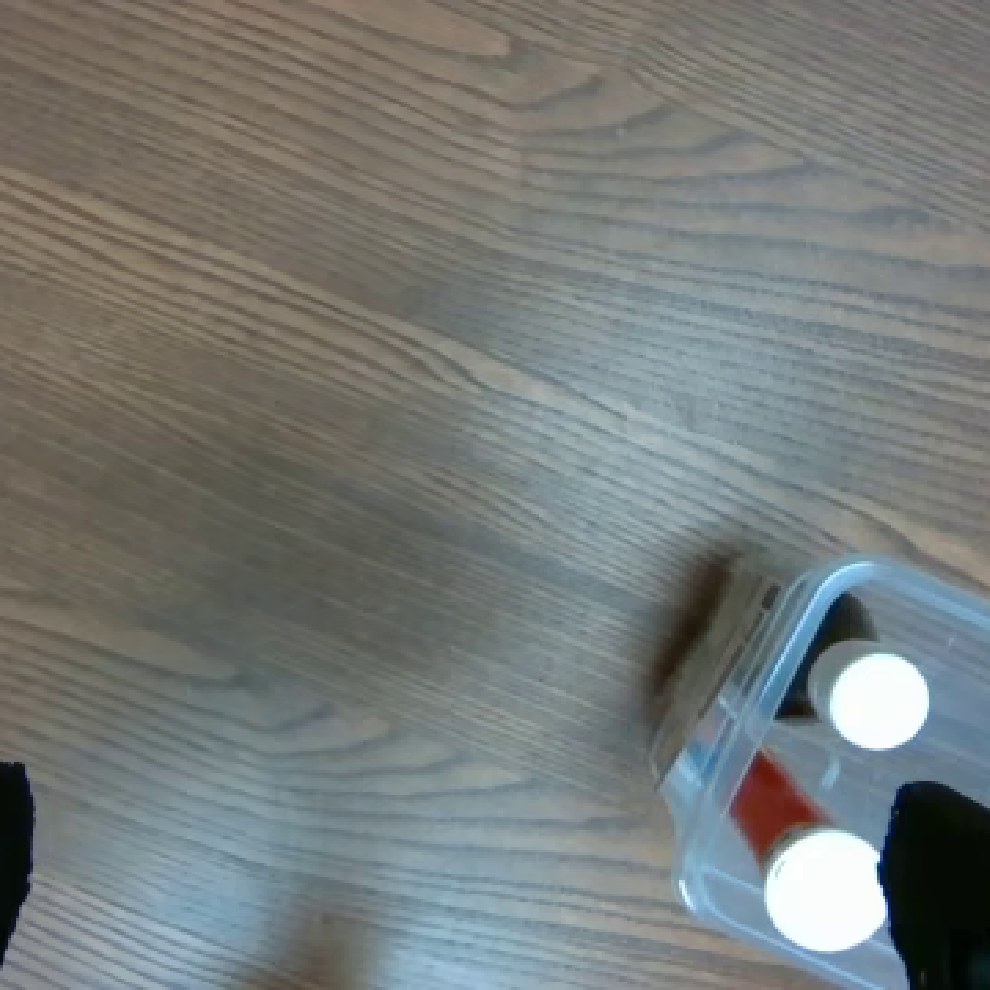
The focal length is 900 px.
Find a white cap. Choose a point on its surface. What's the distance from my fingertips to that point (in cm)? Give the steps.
Where the fingertips would meet: at (447, 814), depth ≈ 9.5 cm
White cap: at (870, 686), depth ≈ 26.4 cm
Forward = object depth - fingertip depth = 26.4 - 9.5 = 16.9 cm
Right of the fingertips ≈ 12.4 cm
Down from the fingertips ≈ 2.2 cm
Total distance = √(forward² + right² + down²) = √(16.9² + 12.4² + 2.2²) = 21.1 cm
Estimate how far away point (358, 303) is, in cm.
36.6
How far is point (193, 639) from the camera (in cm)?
37.7
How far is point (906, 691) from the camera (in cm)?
26.3
